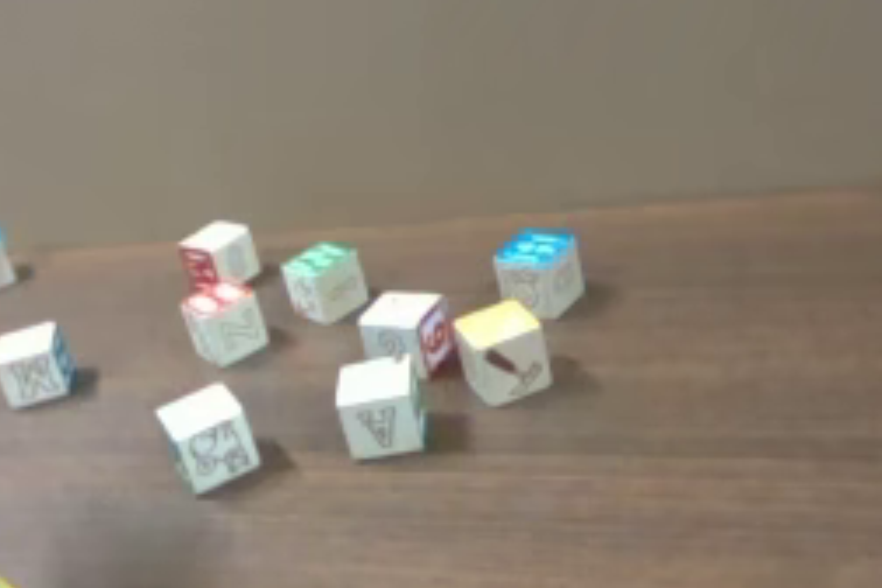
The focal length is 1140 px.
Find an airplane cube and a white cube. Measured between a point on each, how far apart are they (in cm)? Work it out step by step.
Airplane cube: pixel (376, 390), depth ≈ 45.4 cm
White cube: pixel (204, 425), depth ≈ 45.7 cm
Offset in the image plane ≈ 7.0 cm
Depth offset = 45.7 - 45.4 = 0.3 cm
Straight-line distance = √(offset in the image plane² + depth offset²) = √(7.0² + 0.3²) = 7.0 cm
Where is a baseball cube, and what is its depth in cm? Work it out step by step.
Pixel: (502, 337)
Opposite edges: (489, 310), (518, 396)
Apparent size = √((518 - 489)² + (396 - 310)²) = 91 px
Physical size ≈ 3.8 cm
Distance = focal length · physical size / apparent size = 1140 · 3.8 / 91 = 47.6 cm
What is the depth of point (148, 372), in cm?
57.3
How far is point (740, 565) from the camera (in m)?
0.360
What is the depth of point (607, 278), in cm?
55.5
